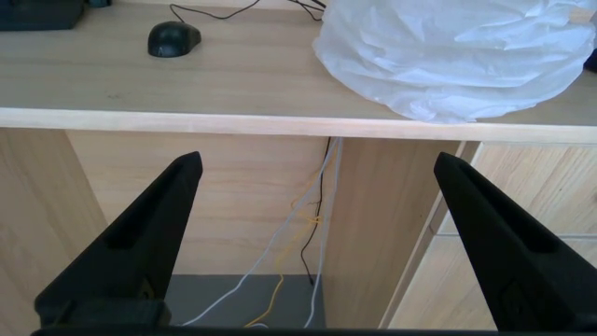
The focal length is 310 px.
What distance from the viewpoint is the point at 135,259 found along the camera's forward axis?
0.258ft

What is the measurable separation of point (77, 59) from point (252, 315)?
0.887 m

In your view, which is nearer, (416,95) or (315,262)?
(416,95)

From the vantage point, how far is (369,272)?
0.547 m

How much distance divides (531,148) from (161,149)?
75.2cm

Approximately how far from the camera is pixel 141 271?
78 mm

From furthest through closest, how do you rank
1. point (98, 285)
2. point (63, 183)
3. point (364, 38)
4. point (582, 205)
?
point (63, 183)
point (582, 205)
point (364, 38)
point (98, 285)

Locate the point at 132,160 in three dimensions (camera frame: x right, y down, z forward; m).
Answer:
(-0.422, -0.038, 0.794)

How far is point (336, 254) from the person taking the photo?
82.4 centimetres

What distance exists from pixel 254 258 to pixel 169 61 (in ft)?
2.704

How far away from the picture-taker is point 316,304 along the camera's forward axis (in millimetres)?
1009

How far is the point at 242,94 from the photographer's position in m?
0.275

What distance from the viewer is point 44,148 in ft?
2.211

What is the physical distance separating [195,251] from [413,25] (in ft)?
3.254

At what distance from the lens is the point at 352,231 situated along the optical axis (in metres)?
0.666

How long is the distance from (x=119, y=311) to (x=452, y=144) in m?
0.309

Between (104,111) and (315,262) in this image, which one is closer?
(104,111)

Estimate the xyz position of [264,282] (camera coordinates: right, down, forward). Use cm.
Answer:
(-10.4, 37.4, 105.6)

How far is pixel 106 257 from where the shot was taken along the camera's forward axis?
0.077 metres

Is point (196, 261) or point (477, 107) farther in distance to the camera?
point (196, 261)

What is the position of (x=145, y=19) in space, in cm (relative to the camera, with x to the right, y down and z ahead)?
(-24.2, -25.3, 49.0)

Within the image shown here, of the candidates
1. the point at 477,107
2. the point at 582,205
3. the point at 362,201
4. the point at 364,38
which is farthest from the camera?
the point at 362,201

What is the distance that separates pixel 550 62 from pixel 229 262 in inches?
40.43
